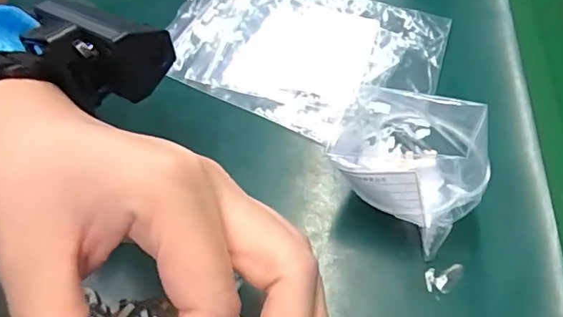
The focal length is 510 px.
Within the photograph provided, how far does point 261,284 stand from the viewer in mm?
164

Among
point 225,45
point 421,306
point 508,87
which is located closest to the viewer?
point 421,306

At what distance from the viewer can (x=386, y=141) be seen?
0.913ft

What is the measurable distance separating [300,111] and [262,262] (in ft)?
0.52

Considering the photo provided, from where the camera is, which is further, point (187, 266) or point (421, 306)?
point (421, 306)

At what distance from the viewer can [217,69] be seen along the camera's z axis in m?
0.33

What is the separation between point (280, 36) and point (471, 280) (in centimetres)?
19.0

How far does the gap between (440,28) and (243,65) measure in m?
0.13

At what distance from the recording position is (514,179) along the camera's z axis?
0.893ft

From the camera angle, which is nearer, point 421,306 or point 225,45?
point 421,306

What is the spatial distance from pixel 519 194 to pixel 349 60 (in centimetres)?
12.9

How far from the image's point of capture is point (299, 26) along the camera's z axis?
0.34 meters

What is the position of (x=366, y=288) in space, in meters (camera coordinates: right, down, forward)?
(0.043, 0.065, 0.260)

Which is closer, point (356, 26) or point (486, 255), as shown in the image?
point (486, 255)

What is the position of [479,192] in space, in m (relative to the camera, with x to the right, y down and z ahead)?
(0.091, 0.016, 0.233)

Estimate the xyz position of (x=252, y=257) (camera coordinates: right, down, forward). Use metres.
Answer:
(-0.009, 0.031, 0.164)

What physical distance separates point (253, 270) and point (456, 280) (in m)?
0.13

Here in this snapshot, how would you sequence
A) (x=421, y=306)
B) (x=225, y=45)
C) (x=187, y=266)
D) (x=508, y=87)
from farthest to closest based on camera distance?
(x=225, y=45)
(x=508, y=87)
(x=421, y=306)
(x=187, y=266)

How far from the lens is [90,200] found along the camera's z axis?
0.518 ft

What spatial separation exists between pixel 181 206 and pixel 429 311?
0.493ft

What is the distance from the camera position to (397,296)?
254 millimetres

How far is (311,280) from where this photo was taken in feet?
0.53

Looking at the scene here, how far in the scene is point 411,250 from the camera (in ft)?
0.86
